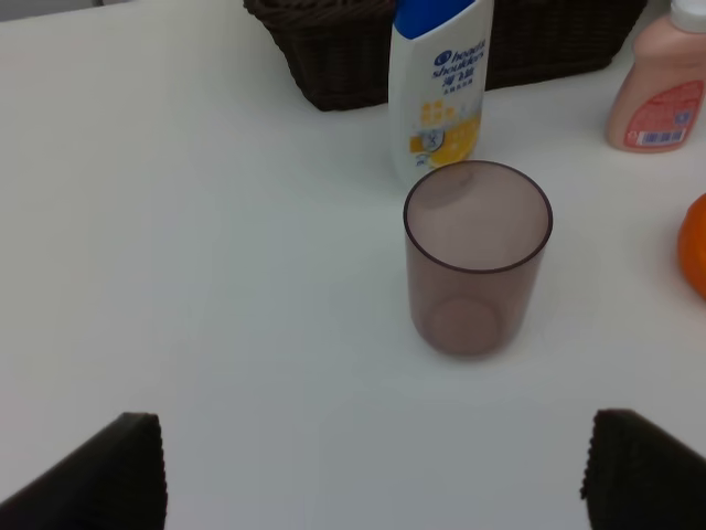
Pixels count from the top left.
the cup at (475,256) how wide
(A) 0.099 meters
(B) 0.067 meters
B
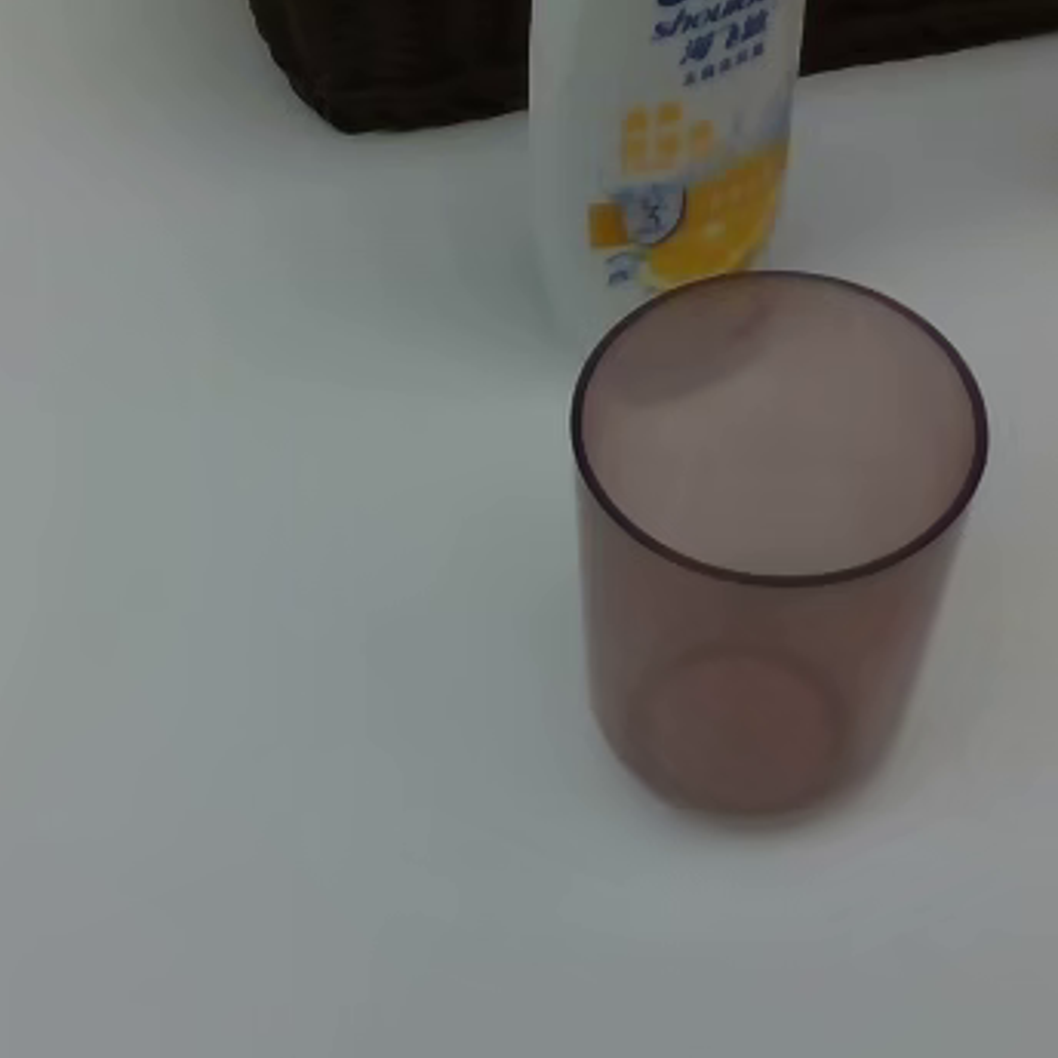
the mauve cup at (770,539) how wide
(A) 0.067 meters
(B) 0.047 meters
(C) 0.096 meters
A
